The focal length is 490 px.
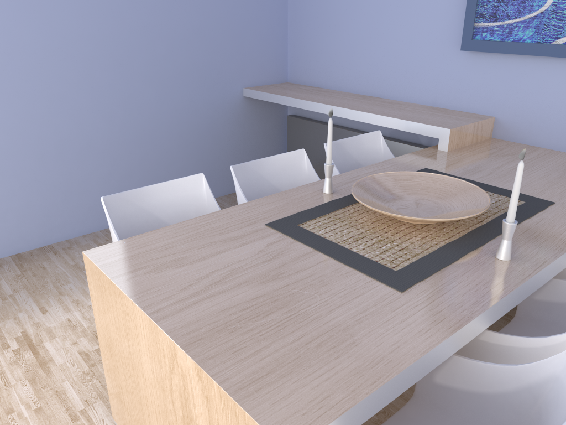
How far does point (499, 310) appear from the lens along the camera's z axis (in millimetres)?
1317

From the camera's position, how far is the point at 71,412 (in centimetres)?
188

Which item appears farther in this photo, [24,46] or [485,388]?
[24,46]

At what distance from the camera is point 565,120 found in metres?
2.54

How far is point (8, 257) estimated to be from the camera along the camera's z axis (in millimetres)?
3044

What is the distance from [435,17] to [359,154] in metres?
1.00

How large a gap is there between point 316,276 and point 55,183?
2.33 metres

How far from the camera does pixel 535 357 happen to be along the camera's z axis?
4.18ft

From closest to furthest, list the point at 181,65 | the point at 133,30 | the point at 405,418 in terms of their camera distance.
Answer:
1. the point at 405,418
2. the point at 133,30
3. the point at 181,65

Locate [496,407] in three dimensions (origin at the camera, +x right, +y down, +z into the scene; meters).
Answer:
(0.53, 0.48, 1.22)

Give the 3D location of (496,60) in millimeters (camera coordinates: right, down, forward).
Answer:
(1189, -847, 2735)

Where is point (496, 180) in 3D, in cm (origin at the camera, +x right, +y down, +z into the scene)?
(95, -14, 218)

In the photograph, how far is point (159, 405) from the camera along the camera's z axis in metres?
1.35

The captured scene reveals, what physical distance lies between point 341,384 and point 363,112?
7.23 ft

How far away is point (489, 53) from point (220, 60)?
6.10 feet

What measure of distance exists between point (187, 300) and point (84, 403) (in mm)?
967

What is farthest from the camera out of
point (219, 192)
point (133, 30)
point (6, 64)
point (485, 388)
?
point (219, 192)

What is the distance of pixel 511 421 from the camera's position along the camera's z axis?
119 centimetres

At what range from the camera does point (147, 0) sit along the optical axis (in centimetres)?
315

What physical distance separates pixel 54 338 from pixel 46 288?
51cm

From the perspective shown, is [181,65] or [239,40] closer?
[181,65]

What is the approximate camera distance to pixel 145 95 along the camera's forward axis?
3.33 m
